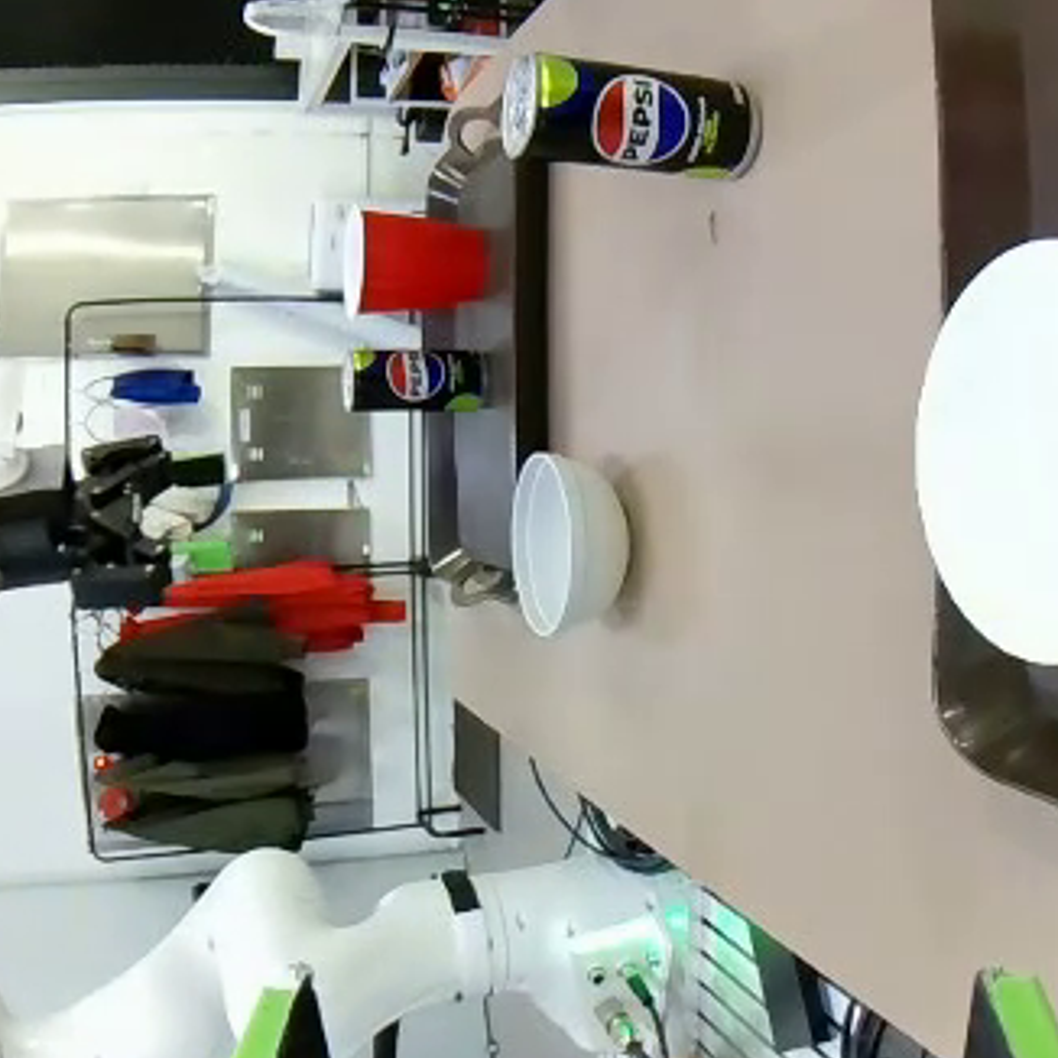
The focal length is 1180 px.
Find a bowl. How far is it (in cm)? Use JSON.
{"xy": [566, 514], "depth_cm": 71.4}
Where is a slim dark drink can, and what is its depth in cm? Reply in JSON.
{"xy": [582, 111], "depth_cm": 48.6}
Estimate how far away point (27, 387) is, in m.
3.705
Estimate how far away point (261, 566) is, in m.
4.097
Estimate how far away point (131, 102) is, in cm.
368.7
